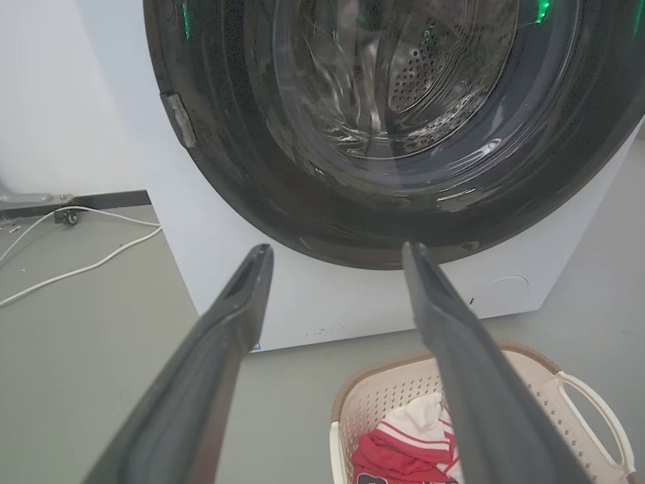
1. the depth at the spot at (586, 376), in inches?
Around 20.9 inches.
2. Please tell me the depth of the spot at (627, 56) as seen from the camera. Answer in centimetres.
Roughly 28.8 centimetres from the viewpoint.
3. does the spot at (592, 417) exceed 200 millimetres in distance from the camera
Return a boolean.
True
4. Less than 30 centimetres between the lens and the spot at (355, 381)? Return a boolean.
False
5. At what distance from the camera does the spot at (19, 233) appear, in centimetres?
It's roughly 96.3 centimetres from the lens.
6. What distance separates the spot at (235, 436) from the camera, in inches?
I'd say 20.2 inches.
